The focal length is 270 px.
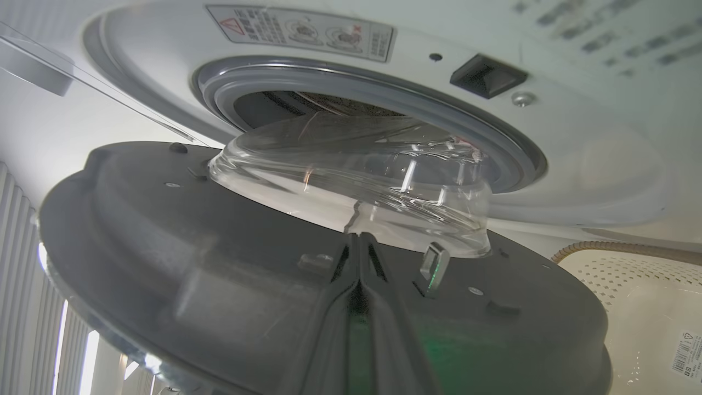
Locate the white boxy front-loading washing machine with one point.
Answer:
(593, 176)

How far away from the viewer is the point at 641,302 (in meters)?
0.35

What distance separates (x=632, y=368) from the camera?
1.154 ft

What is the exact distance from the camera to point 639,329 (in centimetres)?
35.5

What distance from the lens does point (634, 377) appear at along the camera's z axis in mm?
347
